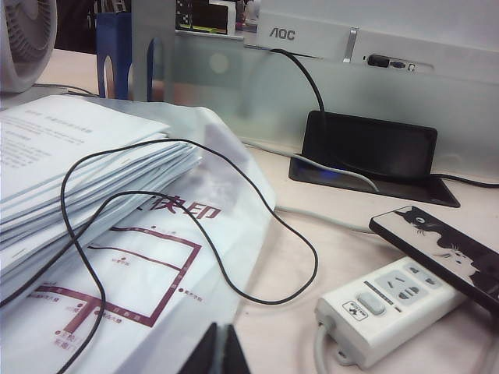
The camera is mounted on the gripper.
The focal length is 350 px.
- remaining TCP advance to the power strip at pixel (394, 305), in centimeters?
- Roughly 14.5 centimeters.
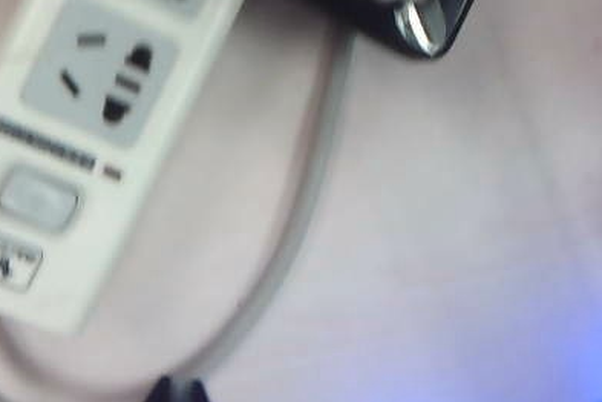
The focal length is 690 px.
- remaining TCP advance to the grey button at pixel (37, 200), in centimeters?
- Roughly 9.2 centimeters.
